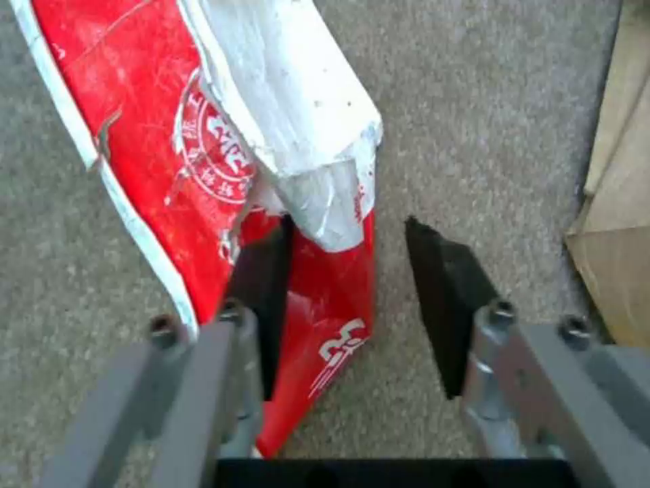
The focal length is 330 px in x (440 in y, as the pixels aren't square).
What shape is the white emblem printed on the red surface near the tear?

A round, circular emblem

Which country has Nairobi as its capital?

Kenya

Estimate how far from the lens the red snack packet located at [203, 156] is. Use cm. Tell me briefly.

Close to 11.9 centimeters.

Please tell me the depth of pixel [583, 31] as seen from the camera. Use cm. Tell me briefly.

About 15.7 centimeters from the camera.

What distance separates pixel [380, 195] from the camera in cm? Answer in a sentence.

It's roughly 13.7 centimeters from the lens.

the depth at pixel [418, 192] in cm? Tell me briefly.

13.8 centimeters or so.

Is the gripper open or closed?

The gripper is open, with a gap between its two fingers.

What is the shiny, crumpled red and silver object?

It looks like a torn plastic or foil packet.

